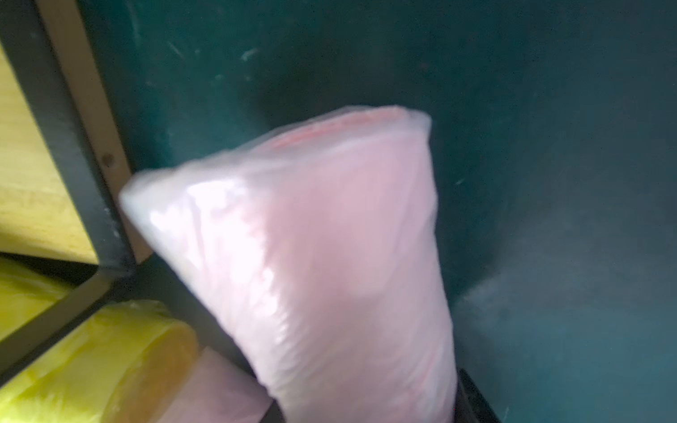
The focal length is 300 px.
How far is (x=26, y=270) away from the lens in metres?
0.128

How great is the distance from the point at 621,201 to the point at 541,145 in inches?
1.08

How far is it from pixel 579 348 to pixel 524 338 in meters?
0.019

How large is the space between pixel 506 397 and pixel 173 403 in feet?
0.406

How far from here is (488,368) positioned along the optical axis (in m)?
0.108

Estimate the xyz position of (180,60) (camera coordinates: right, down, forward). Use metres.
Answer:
(-0.043, -0.039, 0.089)

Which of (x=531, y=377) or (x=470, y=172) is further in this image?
(x=531, y=377)

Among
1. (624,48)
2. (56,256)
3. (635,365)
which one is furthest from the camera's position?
(56,256)

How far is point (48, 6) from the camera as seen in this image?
8.2 centimetres

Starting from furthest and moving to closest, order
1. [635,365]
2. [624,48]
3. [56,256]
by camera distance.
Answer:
[56,256], [635,365], [624,48]

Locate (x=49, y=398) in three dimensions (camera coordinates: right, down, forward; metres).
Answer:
(-0.086, 0.053, 0.099)

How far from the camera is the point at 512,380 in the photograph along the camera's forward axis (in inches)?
4.22

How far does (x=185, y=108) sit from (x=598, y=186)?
0.119m

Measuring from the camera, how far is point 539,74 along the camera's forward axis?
2.68 inches

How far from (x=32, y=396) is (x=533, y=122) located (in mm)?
162

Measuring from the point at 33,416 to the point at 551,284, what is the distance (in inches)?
6.38

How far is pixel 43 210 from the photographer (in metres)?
0.108

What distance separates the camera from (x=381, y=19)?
0.238 feet

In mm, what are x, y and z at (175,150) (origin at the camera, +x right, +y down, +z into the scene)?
(-51, -18, 102)

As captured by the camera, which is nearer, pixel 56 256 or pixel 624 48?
pixel 624 48

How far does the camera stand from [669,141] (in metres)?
0.066

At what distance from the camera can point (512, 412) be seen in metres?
0.114
